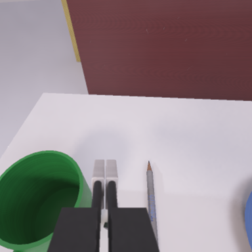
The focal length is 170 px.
The scene depth at the spot at pixel column 230, row 36 is 20.4 inches.
From where the picture was taken, the mug at column 34, row 200 is about 7.9 inches away.
Relative to the pencil at column 151, row 200, the spot at pixel column 5, row 108 is further back by 50.3 inches.
The scene depth at the spot at pixel column 171, row 197 is 9.0 inches.
In the comparison between the spot at pixel column 46, row 65 and the spot at pixel column 218, row 212, the closer to the camera is the spot at pixel column 218, row 212.
By my estimate, the spot at pixel column 233, row 203 is 8.8 inches from the camera.
The spot at pixel column 173, row 70 has a depth from the camera of 24.1 inches.
